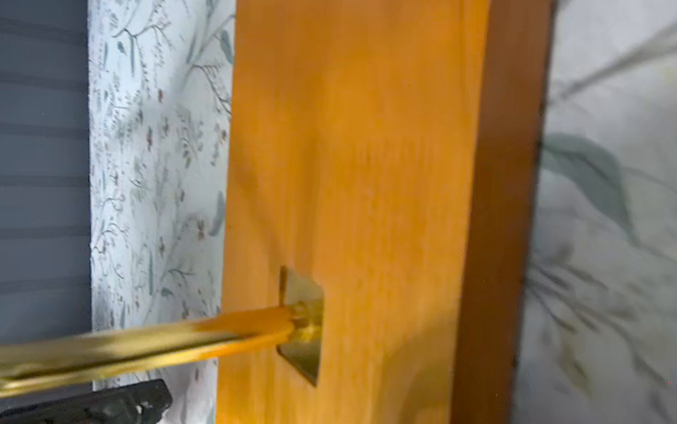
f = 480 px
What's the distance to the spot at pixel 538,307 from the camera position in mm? 96
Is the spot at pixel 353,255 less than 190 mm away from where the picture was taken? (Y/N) Y
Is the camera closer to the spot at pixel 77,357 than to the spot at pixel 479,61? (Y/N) N
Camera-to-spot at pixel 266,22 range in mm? 156
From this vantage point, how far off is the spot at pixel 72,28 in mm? 676
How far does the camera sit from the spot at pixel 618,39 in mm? 79
